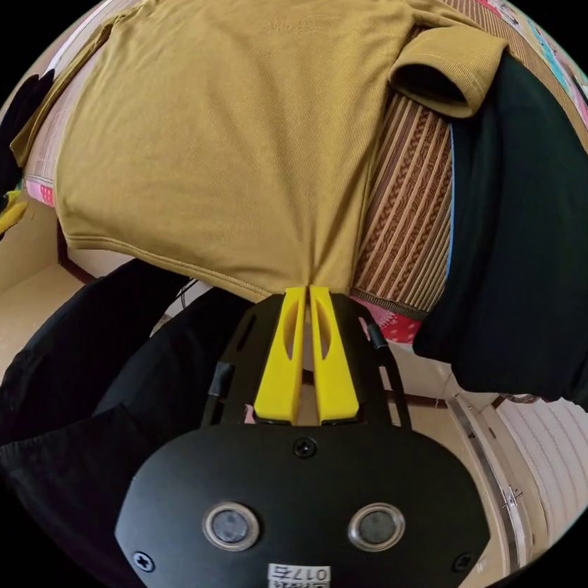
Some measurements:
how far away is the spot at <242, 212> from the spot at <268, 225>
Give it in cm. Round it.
The Euclidean distance from the spot at <268, 225> to the spot at <242, 212> measures 3 cm.

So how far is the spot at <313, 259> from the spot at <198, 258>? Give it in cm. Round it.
The spot at <313, 259> and the spot at <198, 258> sit about 11 cm from each other.

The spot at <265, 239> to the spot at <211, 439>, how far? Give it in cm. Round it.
In the real scene, the spot at <265, 239> and the spot at <211, 439> are separated by 15 cm, point to point.

